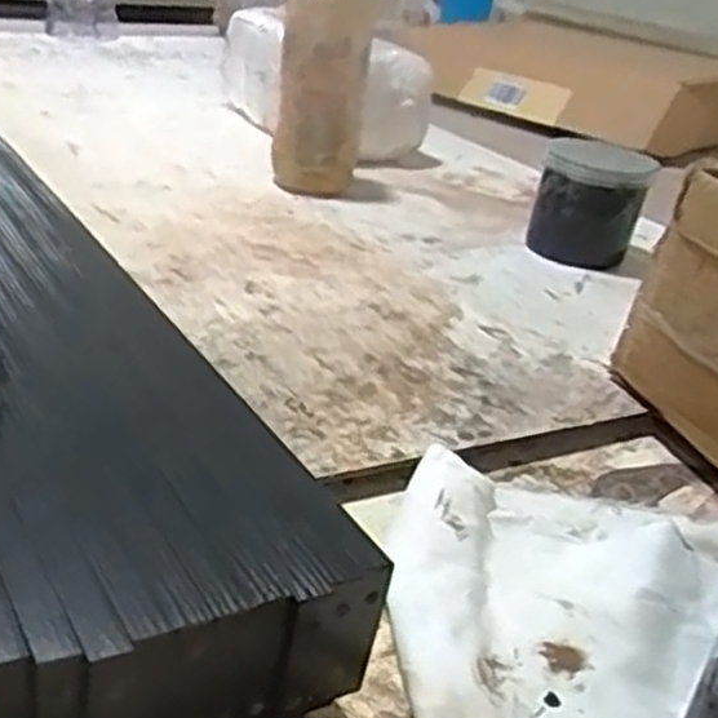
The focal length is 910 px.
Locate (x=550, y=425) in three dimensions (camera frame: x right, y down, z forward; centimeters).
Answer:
(10.0, 3.6, 49.8)

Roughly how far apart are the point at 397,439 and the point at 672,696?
0.552ft

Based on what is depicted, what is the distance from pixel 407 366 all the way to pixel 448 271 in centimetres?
17.6

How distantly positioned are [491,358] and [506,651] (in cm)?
24.3

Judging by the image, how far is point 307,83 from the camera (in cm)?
77.0

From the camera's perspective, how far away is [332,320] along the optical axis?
57.6 cm

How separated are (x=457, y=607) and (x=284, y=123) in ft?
1.762

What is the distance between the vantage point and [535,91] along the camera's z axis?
3.959ft

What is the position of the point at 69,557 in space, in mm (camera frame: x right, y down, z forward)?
(-130, 89, 394)

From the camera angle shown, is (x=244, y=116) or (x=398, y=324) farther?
(x=244, y=116)

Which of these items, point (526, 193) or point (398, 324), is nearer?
point (398, 324)

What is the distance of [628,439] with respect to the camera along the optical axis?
524 mm

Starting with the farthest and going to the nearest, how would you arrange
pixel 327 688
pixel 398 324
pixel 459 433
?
pixel 398 324
pixel 459 433
pixel 327 688

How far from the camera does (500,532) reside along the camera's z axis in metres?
0.416

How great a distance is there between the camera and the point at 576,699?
13.06 inches

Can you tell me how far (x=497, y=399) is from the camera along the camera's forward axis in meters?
0.513

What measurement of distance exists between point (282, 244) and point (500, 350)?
0.196 m

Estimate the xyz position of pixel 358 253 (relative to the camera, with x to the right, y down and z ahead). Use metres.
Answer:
(-0.002, -0.079, 0.695)

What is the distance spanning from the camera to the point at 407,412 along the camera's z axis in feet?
1.577

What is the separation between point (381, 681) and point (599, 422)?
23.9cm

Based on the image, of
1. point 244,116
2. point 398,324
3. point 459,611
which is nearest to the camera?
point 459,611

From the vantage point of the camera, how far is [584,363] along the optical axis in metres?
0.573

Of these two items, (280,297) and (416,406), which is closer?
(416,406)
